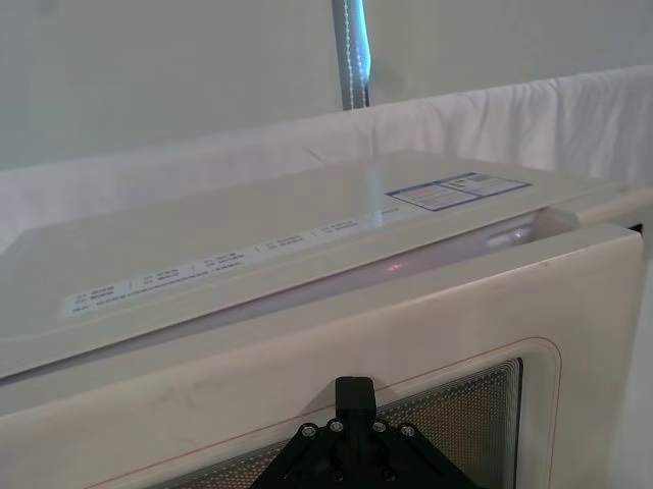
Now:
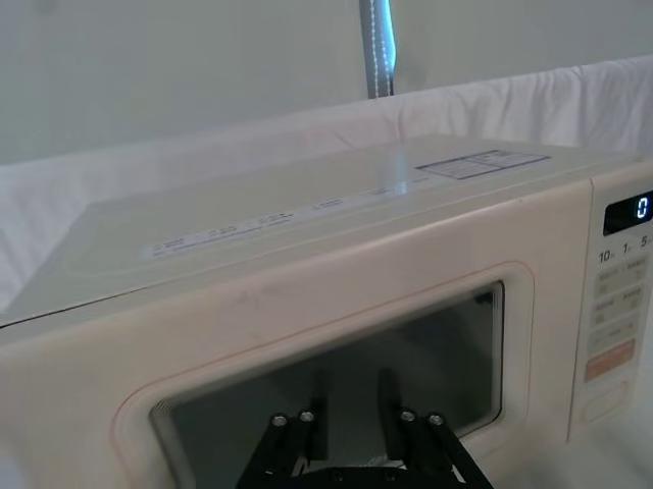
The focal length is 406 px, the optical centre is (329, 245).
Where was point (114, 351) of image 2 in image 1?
out of view
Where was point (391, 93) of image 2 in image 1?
[366, 103]
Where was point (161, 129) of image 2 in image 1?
[122, 140]
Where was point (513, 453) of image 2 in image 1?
out of view
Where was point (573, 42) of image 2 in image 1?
[549, 52]
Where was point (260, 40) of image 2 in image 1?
[228, 46]
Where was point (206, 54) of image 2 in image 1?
[170, 60]
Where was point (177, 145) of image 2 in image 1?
[131, 161]
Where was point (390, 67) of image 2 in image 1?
[365, 76]
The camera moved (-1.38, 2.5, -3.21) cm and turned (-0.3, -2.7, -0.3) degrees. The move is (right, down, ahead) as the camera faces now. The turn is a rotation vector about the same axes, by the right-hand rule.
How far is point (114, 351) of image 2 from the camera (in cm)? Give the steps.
Match in image 1: out of view, so can't triangulate
Depth by eye ≈ 17.6 cm
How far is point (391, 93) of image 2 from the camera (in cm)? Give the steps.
Match in image 1: (366, 103)
Lens distortion: small
Without the rotation = (366, 103) rotated by (0.3, 2.7, 0.3) degrees = (386, 100)
Parallax in y = 100 − 93 = 7 px, too small to triangulate
Depth by eye ≈ 82.1 cm
